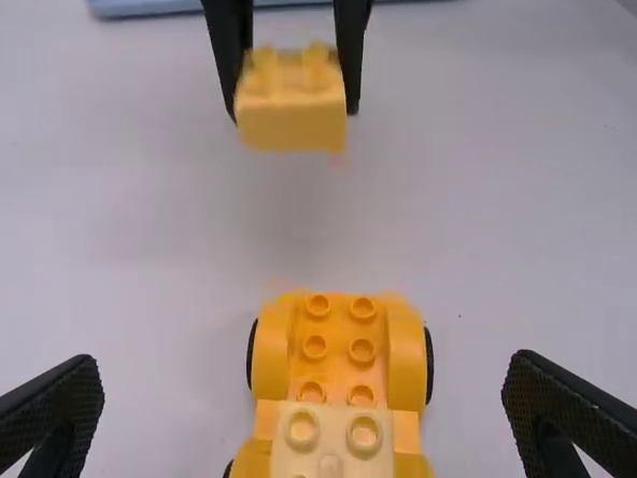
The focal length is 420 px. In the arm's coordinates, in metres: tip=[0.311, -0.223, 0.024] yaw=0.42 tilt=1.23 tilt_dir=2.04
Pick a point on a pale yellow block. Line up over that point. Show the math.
Pale yellow block: pixel (333, 447)
Going straight down, the gripper lands at: (316, 416)
Gap right in the image: about 0.004 m
Gap up in the image: about -0.007 m
Image right, in the arm's axes = (cos(yaw), sin(yaw)) = (cos(0.42), sin(0.42)) = (0.913, 0.408)
Image up, in the arm's axes = (-sin(yaw), cos(yaw)) = (-0.408, 0.913)
Move = gap right * image right + gap up * image up = 0.004 * (0.913, 0.408) + (-0.007) * (-0.408, 0.913) = (0.007, -0.005) m
Goal = tip + move = (0.311, -0.223) + (0.007, -0.005) = (0.318, -0.228) m
Distance to move = sqrt(0.007^2 + (-0.005)^2) = 0.009 m
Lined up before the move (within 0.02 m)? 0.009 < 0.02, so yes
